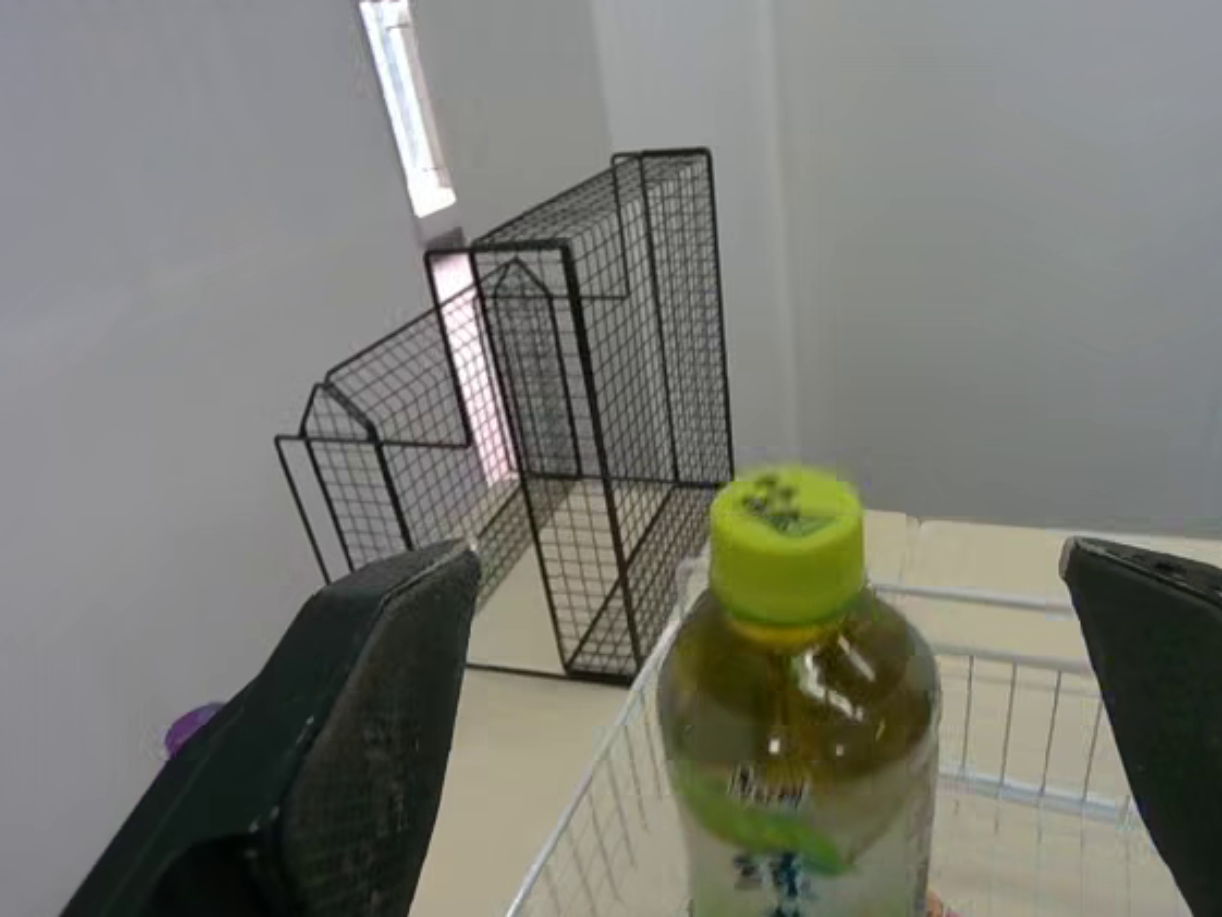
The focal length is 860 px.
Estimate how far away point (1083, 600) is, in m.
0.10
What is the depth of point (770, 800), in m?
0.17
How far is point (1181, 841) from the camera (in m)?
0.08
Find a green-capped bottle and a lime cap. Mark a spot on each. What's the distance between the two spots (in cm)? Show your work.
Green-capped bottle: pixel (796, 687), depth ≈ 16.3 cm
Lime cap: pixel (787, 523), depth ≈ 15.6 cm
Offset across the image ≈ 3.2 cm
Depth offset = 16.3 - 15.6 = 0.7 cm
Distance = √(offset across the image² + depth offset²) = √(3.2² + 0.7²) = 3.3 cm
